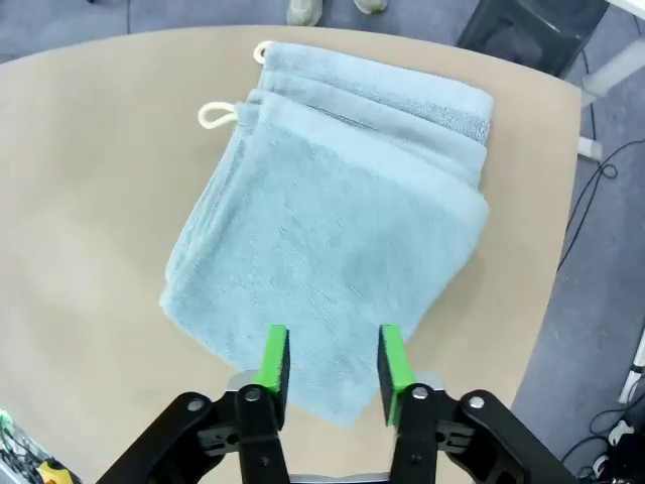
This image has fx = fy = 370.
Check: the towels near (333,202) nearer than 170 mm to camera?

No

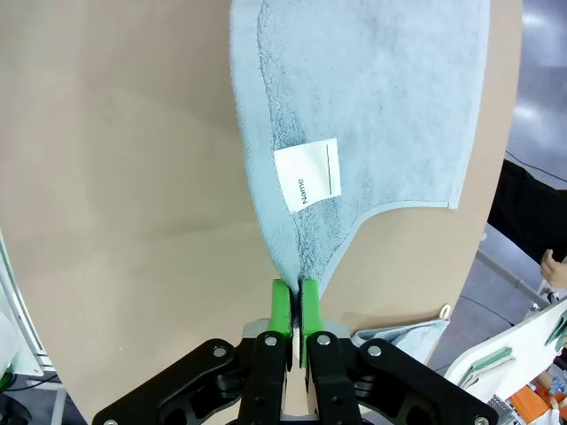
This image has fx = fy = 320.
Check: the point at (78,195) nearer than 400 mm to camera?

Yes

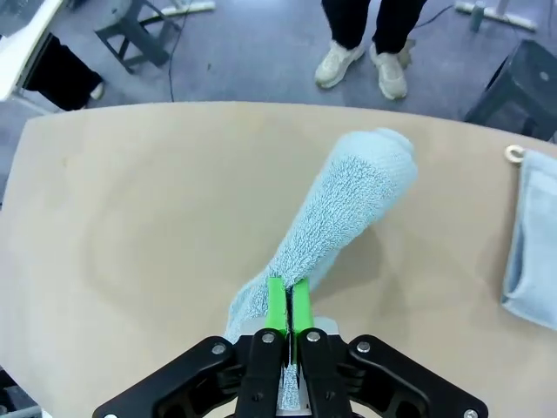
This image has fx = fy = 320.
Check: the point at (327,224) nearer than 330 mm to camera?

Yes

